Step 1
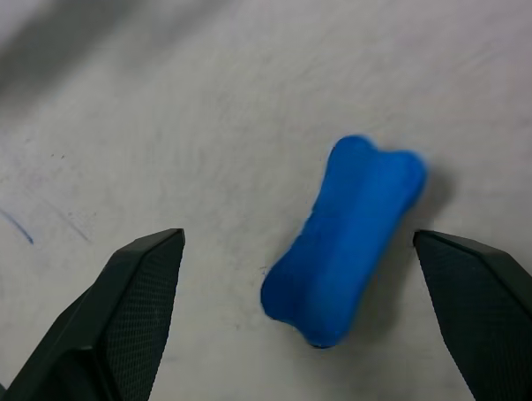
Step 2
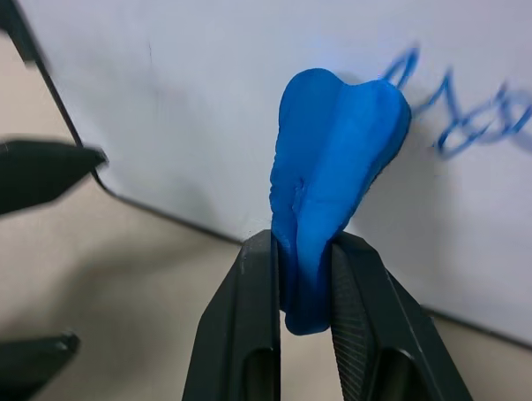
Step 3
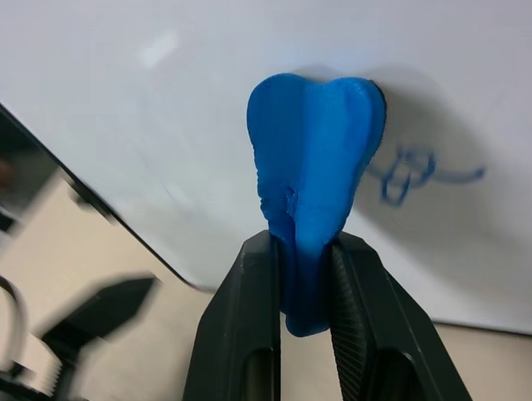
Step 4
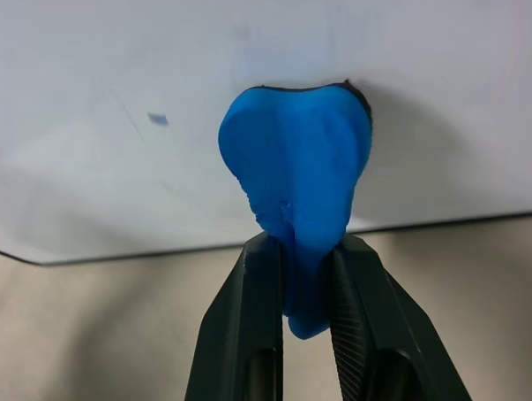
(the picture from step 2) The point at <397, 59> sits nine centimetres from the camera.
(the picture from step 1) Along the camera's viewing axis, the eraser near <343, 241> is eleven centimetres out.
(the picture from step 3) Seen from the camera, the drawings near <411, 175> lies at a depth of ten centimetres.
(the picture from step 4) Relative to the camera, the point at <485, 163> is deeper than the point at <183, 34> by three centimetres.
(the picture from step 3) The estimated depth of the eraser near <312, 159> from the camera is eight centimetres.
